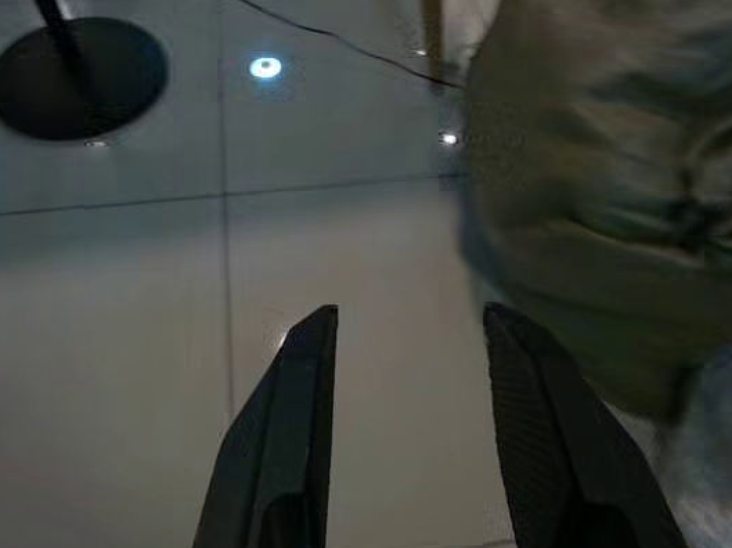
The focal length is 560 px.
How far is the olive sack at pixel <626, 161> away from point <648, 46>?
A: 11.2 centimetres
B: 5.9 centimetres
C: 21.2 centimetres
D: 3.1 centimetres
A
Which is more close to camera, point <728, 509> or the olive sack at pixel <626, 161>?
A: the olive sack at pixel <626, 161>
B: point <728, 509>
A
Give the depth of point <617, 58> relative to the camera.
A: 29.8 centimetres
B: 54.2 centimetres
B
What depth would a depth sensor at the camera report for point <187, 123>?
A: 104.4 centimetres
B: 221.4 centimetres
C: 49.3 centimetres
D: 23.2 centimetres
A
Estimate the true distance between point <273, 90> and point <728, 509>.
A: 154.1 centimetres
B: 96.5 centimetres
B
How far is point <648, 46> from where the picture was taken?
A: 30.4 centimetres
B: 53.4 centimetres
B
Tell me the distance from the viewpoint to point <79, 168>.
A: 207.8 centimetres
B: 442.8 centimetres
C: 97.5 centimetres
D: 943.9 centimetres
C
